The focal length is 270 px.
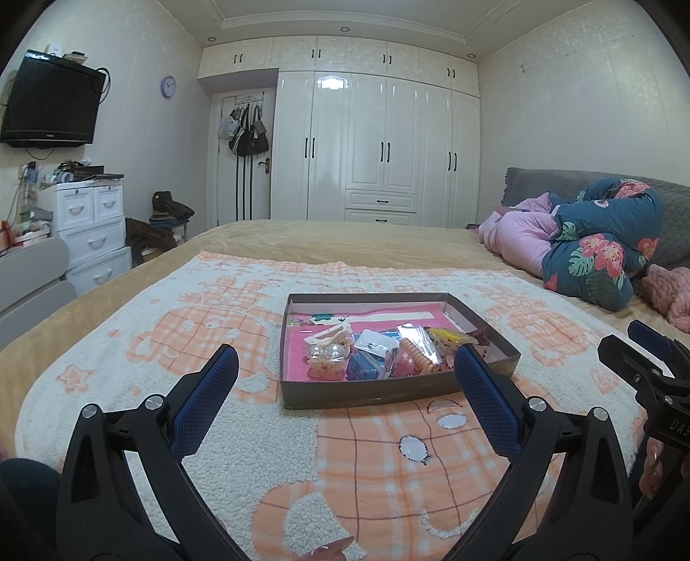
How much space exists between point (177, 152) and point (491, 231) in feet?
9.464

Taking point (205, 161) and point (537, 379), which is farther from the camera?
point (205, 161)

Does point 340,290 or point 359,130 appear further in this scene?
point 359,130

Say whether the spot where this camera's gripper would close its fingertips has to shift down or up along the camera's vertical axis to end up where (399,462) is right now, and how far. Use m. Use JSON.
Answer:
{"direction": "down", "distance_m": 0.127}

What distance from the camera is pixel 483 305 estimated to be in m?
0.515

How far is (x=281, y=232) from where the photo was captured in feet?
4.260

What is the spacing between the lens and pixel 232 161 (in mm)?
2973

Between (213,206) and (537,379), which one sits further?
(213,206)

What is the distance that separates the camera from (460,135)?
258.4 cm

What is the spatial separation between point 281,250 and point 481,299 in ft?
2.098

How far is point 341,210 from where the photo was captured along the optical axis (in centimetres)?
277.3

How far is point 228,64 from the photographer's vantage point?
2.109m

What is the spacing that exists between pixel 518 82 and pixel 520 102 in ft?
0.785

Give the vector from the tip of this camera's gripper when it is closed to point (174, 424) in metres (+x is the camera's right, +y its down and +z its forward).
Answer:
(-0.049, 0.009, -0.074)

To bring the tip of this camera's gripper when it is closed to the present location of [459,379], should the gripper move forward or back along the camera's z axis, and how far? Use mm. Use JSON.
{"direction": "back", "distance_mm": 28}

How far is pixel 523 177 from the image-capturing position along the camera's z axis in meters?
1.778

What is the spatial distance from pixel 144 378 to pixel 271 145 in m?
3.185

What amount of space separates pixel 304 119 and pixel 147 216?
1835 millimetres

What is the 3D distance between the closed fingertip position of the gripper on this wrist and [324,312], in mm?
332

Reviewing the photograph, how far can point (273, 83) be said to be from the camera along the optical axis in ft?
8.355

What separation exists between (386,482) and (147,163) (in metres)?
2.606

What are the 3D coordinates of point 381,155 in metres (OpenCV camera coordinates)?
(0.392, -1.278, 2.623)

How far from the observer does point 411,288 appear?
1.918ft

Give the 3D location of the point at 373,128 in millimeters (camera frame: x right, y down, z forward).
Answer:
(305, -1563, 2525)

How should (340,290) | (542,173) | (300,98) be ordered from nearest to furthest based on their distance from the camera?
(340,290), (542,173), (300,98)

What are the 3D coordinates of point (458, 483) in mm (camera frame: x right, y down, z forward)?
(94, 172, 153)

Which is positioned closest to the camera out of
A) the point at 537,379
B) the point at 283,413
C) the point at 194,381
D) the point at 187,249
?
the point at 194,381
